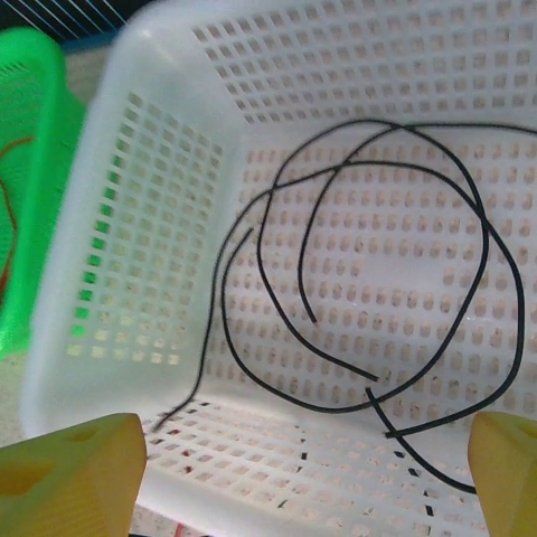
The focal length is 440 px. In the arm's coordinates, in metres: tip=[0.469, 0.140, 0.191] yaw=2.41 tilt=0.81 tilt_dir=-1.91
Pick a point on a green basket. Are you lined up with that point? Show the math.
Green basket: at (5, 94)
Going straight down, the gripper lands at: (418, 410)
Offset right in the picture ≈ -0.323 m
Offset up in the picture ≈ 0.262 m
Picture right, in the arm's axes = (cos(yaw), sin(yaw)) = (cos(2.41), sin(2.41)) = (-0.744, 0.668)
Picture up, in the arm's axes = (-sin(yaw), cos(yaw)) = (-0.668, -0.744)
Move = offset right × picture right + offset up × picture up = -0.323 × (-0.744, 0.668) + 0.262 × (-0.668, -0.744) = (0.065, -0.411) m
Target = tip + move = (0.469, 0.140) + (0.065, -0.411) = (0.534, -0.271) m
Distance to move = √(0.065² + (-0.411)²) = 0.416 m
Lined up (within 0.02 m)? 0.416 ≥ 0.02, so no
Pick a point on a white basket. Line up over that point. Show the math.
White basket: at (214, 88)
Going straight down, the gripper lands at: (418, 410)
Offset right in the picture ≈ -0.113 m
Offset up in the picture ≈ 0.210 m
Picture right, in the arm's axes = (cos(yaw), sin(yaw)) = (cos(2.41), sin(2.41)) = (-0.744, 0.668)
Picture up, in the arm's axes = (-sin(yaw), cos(yaw)) = (-0.668, -0.744)
Move = offset right × picture right + offset up × picture up = -0.113 × (-0.744, 0.668) + 0.210 × (-0.668, -0.744) = (-0.056, -0.232) m
Target = tip + move = (0.469, 0.140) + (-0.056, -0.232) = (0.413, -0.092) m
Distance to move = √((-0.056)² + (-0.232)²) = 0.239 m
Lined up before moving (within 0.02 m)? 0.239 ≥ 0.02, so no
